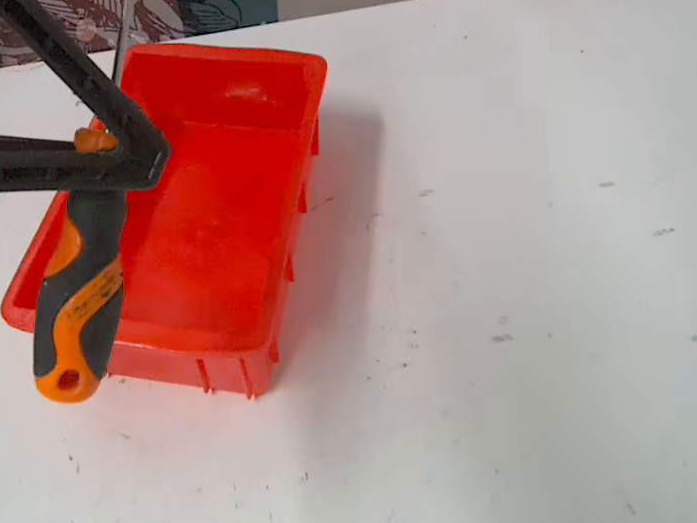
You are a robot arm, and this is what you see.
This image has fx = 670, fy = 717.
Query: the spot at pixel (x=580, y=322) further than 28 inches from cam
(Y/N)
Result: N.
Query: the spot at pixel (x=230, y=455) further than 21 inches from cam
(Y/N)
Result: N.
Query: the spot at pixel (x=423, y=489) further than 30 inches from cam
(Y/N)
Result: N.
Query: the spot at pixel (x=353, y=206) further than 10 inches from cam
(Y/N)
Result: Y.
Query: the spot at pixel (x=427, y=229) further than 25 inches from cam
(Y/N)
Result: N.
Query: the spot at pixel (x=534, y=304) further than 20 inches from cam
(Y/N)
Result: N.
